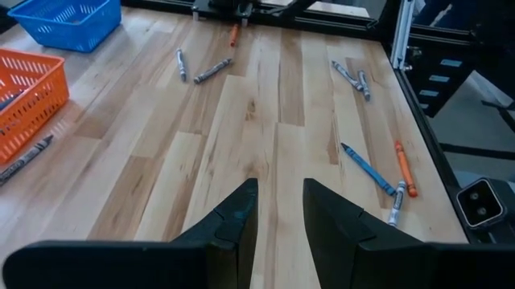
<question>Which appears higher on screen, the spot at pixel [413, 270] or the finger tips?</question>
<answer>In the image, the finger tips appear higher than the spot at pixel [413, 270].</answer>
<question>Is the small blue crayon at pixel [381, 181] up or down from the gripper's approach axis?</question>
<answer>You'd move down.</answer>
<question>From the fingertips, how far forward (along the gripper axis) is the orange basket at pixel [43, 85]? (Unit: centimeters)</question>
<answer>22.6 cm in the pointing direction.</answer>
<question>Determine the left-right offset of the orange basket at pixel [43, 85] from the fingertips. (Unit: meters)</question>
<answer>0.276 m left, more or less.</answer>
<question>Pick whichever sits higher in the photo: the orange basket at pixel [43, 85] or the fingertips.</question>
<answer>In the photo, the orange basket at pixel [43, 85] appears higher than the fingertips.</answer>
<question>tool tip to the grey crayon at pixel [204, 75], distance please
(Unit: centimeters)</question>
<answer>About 36.1 cm straight-line.</answer>
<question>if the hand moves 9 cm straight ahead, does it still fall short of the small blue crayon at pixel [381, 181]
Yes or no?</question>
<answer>Yes</answer>
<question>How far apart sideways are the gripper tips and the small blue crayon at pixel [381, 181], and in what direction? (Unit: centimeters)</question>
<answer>Best guess: 14.3 cm right.</answer>
